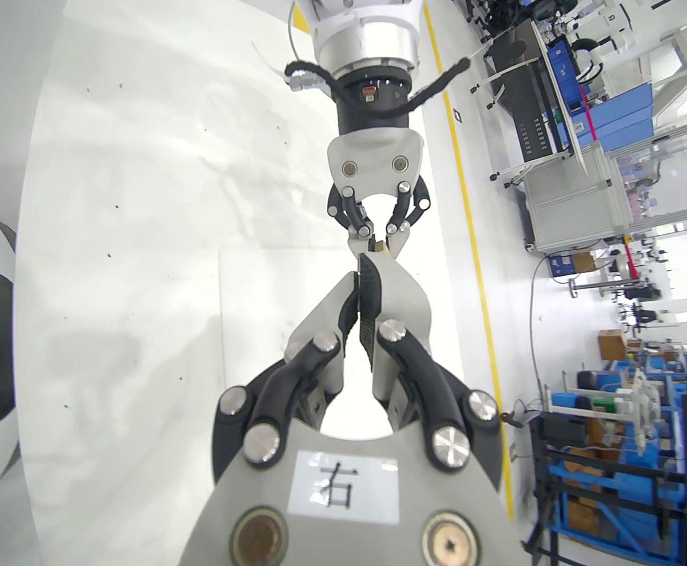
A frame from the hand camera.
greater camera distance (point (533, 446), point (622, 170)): point (622, 170)
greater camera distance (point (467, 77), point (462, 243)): point (467, 77)
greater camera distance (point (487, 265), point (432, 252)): point (487, 265)
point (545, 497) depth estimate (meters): 1.81
